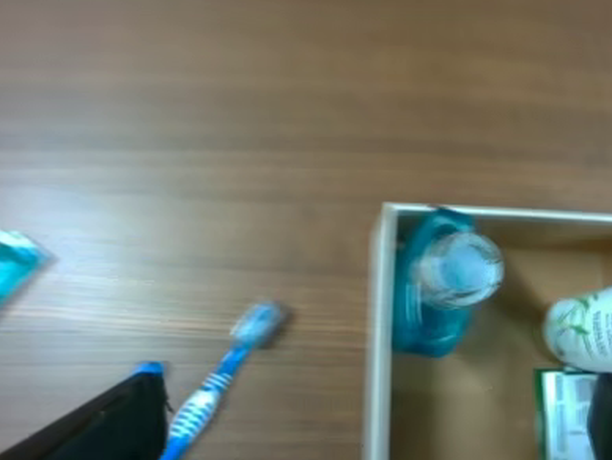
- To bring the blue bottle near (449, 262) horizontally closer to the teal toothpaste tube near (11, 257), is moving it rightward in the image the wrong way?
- yes
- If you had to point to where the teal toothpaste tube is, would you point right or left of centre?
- left
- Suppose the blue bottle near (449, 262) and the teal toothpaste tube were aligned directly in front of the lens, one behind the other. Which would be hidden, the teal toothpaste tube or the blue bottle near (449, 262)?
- the teal toothpaste tube
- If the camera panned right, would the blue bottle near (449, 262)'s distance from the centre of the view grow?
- no
